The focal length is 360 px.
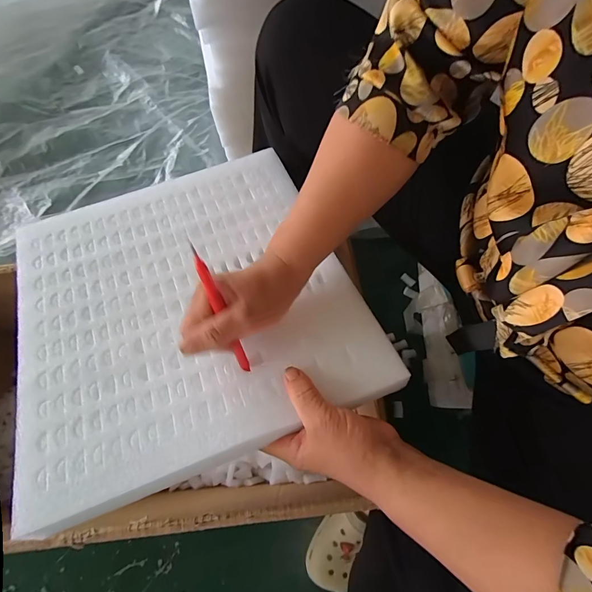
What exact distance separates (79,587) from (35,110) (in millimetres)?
1113

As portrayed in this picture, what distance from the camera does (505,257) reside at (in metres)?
0.247

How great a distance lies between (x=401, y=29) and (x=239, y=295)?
22.9 centimetres

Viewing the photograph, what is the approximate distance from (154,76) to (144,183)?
13.57 inches

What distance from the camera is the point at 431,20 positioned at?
0.819 ft

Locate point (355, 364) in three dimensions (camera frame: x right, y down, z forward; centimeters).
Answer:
(5.3, 6.1, 32.0)

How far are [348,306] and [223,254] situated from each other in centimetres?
15.4

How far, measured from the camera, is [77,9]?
106.8 centimetres

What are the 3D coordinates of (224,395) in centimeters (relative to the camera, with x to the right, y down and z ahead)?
(-6.3, 8.8, 31.2)

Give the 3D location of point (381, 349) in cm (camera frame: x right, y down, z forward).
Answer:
(7.7, 4.8, 32.4)

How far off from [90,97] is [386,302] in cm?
96.1

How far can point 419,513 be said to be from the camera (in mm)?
239

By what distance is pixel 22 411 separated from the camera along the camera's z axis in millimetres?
313

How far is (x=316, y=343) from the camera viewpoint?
33.9cm

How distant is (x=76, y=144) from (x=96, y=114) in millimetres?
104

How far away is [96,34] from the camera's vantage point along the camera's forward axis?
106.3cm

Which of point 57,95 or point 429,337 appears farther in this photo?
point 57,95

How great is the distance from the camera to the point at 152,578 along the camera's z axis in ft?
1.960

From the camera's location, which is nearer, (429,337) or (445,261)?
(445,261)

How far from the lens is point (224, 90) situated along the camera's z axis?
573mm

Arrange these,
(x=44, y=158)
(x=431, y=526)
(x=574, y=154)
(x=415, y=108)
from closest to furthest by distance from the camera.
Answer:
(x=574, y=154) → (x=431, y=526) → (x=415, y=108) → (x=44, y=158)

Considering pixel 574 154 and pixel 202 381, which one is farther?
pixel 202 381

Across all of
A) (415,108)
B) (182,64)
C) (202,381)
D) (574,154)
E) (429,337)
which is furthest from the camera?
(182,64)
